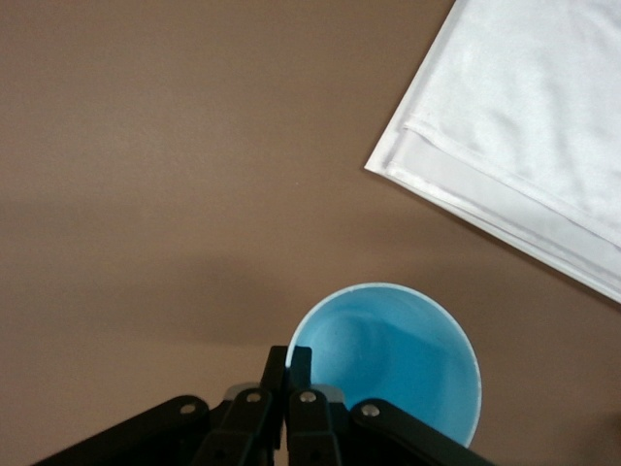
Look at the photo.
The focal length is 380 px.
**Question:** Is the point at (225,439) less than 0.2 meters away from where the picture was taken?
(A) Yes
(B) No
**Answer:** (A) Yes

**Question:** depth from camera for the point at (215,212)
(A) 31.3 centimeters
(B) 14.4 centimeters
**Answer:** (A) 31.3 centimeters

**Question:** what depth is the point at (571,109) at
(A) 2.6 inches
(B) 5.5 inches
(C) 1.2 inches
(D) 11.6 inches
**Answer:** (D) 11.6 inches

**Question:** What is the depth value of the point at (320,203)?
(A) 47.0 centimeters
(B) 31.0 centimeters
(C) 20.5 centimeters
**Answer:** (B) 31.0 centimeters

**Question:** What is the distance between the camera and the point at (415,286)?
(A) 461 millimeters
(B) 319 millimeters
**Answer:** (B) 319 millimeters

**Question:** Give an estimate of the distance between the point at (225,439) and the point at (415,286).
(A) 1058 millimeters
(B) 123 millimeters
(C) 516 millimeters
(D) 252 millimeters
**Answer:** (D) 252 millimeters

